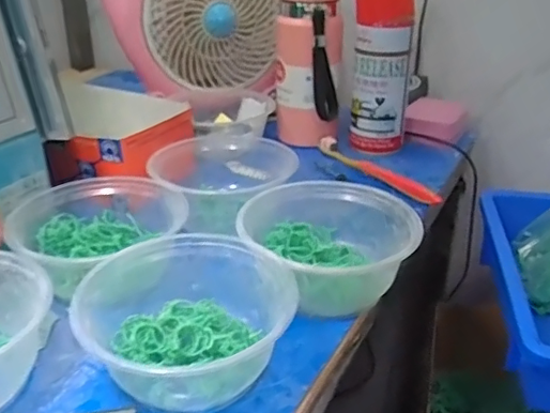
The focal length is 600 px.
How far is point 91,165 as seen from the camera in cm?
57.8

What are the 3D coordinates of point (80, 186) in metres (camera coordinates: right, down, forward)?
(-0.165, -0.017, 0.509)

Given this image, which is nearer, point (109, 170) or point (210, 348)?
point (210, 348)

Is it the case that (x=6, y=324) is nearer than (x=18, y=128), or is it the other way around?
(x=6, y=324)

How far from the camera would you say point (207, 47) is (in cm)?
74.9

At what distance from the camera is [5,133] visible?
17.95 inches

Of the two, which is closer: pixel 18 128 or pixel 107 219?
pixel 18 128

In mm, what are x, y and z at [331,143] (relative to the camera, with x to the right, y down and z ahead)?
(66, -73, 703)

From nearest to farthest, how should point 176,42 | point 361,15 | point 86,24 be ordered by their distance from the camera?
1. point 361,15
2. point 176,42
3. point 86,24

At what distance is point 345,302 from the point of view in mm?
438

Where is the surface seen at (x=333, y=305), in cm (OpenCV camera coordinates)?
(4.3, 7.3, 43.7)

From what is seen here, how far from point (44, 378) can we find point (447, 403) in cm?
47.4

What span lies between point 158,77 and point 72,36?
1.223ft

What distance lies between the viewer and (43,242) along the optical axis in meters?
0.476

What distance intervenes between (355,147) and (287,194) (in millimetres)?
250

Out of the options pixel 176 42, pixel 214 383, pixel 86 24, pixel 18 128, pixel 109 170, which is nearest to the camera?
pixel 214 383

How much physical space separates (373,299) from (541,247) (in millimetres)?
258

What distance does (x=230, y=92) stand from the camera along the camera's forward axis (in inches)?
30.29

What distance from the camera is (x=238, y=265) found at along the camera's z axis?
16.77 inches

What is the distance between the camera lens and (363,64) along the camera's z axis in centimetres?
67.5

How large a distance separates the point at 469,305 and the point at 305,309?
1.415ft

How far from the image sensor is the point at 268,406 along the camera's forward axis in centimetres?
37.1

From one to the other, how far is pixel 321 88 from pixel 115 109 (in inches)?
9.56
